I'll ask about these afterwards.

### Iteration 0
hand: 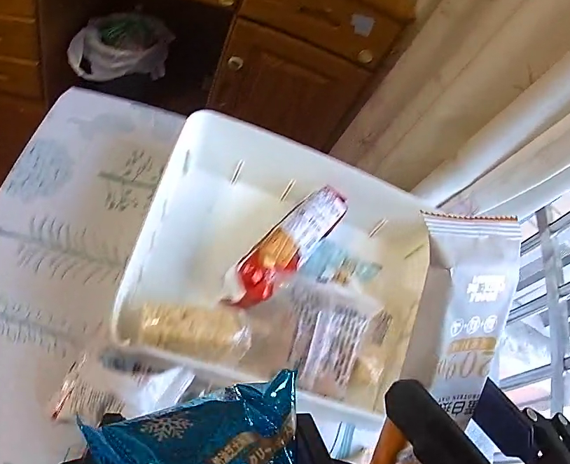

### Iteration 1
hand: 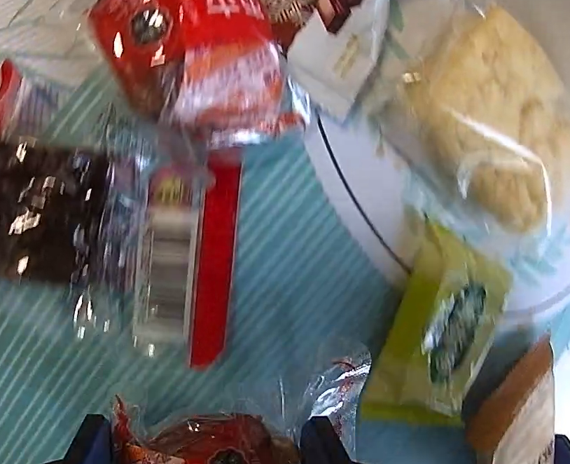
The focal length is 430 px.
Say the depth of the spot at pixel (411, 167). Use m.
The camera's distance to the spot at pixel (411, 167) comes out to 0.131 m.
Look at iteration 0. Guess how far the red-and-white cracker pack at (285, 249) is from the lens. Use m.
Along the camera's viewing axis, the red-and-white cracker pack at (285, 249) is 0.401 m out.
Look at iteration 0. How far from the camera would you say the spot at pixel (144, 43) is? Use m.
The spot at pixel (144, 43) is at a depth of 1.188 m.
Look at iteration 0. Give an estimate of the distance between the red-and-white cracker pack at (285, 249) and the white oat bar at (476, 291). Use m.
The red-and-white cracker pack at (285, 249) and the white oat bar at (476, 291) sit about 0.268 m from each other.
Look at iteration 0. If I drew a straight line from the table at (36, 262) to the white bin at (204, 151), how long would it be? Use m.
Between the table at (36, 262) and the white bin at (204, 151), the distance is 0.208 m.
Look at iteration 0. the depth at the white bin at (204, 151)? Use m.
Along the camera's viewing axis, the white bin at (204, 151) is 0.453 m out.
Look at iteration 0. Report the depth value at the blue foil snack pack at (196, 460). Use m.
In camera coordinates, the blue foil snack pack at (196, 460) has a depth of 0.088 m.
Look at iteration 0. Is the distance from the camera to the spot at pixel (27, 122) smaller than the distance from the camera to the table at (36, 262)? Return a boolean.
False
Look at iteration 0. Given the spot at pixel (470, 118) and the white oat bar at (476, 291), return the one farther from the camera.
Comparing how far the spot at pixel (470, 118) and the white oat bar at (476, 291) are from the camera, the farther is the spot at pixel (470, 118).
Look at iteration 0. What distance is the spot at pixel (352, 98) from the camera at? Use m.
The image puts the spot at pixel (352, 98) at a depth of 1.007 m.
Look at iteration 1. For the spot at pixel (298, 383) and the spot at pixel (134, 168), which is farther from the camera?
Comparing how far the spot at pixel (298, 383) and the spot at pixel (134, 168) are from the camera, the farther is the spot at pixel (298, 383).
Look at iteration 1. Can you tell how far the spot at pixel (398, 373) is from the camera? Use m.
Measured from the camera, the spot at pixel (398, 373) is 0.139 m away.
